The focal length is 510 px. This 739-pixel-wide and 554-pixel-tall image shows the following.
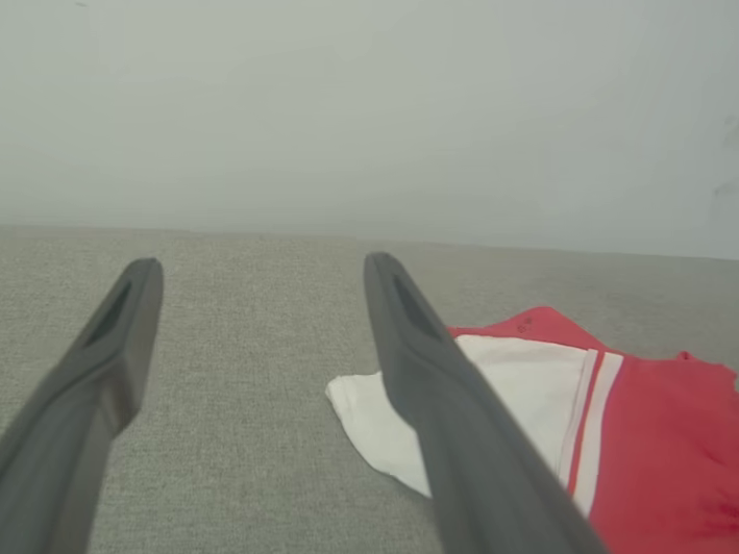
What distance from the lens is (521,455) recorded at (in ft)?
0.225

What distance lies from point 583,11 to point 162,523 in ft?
2.087

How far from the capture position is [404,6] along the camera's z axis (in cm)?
52.6

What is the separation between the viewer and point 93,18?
44.8 cm

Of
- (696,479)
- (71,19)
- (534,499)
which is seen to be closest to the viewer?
(534,499)

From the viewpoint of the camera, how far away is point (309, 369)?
0.301 meters

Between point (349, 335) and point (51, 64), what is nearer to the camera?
point (349, 335)

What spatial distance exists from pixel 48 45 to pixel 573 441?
1.813 feet

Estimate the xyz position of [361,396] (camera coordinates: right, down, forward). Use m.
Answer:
(-0.005, 0.065, 0.286)

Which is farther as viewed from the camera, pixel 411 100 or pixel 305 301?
pixel 411 100

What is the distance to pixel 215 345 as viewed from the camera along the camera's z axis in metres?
0.300

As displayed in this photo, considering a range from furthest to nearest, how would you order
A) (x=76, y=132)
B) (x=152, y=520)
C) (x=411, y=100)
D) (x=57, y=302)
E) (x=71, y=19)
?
(x=411, y=100) > (x=76, y=132) > (x=71, y=19) > (x=57, y=302) > (x=152, y=520)

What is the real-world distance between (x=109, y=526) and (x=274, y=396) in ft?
0.332

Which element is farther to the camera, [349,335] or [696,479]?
[349,335]

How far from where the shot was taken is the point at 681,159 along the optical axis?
28.73 inches

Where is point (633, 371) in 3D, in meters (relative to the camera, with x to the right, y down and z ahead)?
(0.144, 0.051, 0.309)

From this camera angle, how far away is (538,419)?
291 millimetres

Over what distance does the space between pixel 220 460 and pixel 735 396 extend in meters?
0.284

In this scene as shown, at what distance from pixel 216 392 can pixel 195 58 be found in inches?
14.92

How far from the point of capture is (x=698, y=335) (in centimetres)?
42.6

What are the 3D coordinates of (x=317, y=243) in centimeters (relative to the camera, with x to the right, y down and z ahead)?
(-4.6, -3.0, 44.5)

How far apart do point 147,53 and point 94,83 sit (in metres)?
0.066

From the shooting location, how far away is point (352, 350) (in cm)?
32.4
